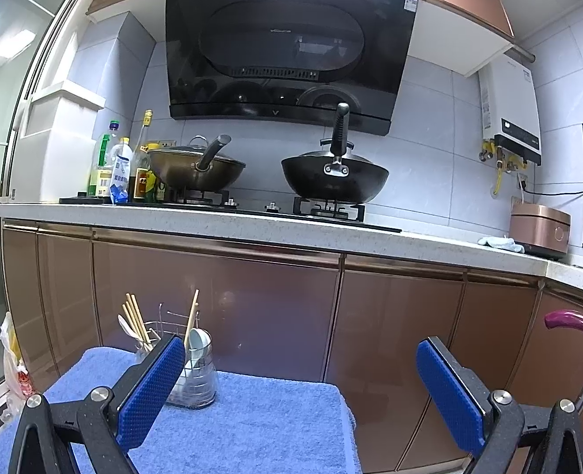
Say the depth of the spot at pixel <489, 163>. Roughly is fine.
Around 101 centimeters.
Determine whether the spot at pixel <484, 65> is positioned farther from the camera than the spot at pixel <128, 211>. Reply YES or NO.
YES.
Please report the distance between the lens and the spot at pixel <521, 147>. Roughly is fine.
Around 88 centimeters.
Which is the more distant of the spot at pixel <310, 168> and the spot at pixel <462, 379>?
The spot at pixel <310, 168>.
